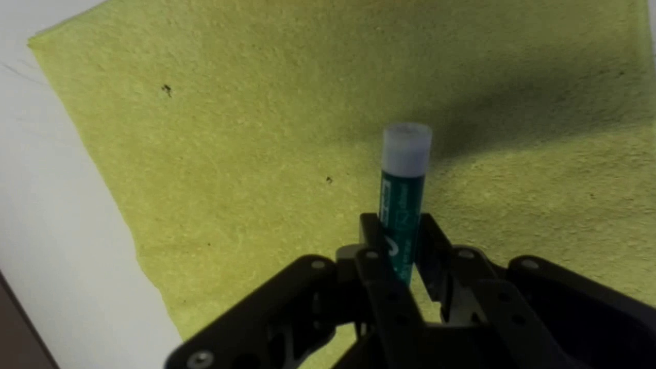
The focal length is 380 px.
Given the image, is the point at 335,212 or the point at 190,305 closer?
the point at 335,212

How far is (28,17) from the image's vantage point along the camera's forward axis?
0.23 meters

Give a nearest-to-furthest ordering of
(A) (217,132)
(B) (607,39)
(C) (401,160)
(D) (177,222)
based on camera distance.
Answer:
1. (C) (401,160)
2. (B) (607,39)
3. (A) (217,132)
4. (D) (177,222)

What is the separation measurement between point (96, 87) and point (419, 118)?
19.9cm

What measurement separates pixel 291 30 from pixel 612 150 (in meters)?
0.17

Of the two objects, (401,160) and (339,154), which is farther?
(339,154)

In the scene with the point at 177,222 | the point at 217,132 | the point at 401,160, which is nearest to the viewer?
the point at 401,160

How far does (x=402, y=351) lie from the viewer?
2.99 inches

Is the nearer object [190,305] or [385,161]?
[385,161]

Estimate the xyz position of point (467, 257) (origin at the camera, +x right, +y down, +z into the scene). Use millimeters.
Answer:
(46, 24, 125)

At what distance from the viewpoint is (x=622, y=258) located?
199 millimetres

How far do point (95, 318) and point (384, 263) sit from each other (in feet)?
0.99

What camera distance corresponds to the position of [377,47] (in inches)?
7.58

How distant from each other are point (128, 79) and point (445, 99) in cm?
18.6

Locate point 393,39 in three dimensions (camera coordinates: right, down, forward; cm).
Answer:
(3.3, -7.2, 19.0)

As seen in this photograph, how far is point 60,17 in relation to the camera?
22.8 cm

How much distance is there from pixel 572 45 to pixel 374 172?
111 mm

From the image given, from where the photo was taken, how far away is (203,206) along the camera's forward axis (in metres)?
0.25

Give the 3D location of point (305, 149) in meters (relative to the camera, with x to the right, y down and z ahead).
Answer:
(-0.013, -0.020, 0.220)

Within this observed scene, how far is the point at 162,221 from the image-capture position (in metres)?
0.26

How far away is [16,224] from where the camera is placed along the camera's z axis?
300 mm

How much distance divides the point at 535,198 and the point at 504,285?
11.6cm

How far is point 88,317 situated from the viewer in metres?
0.32
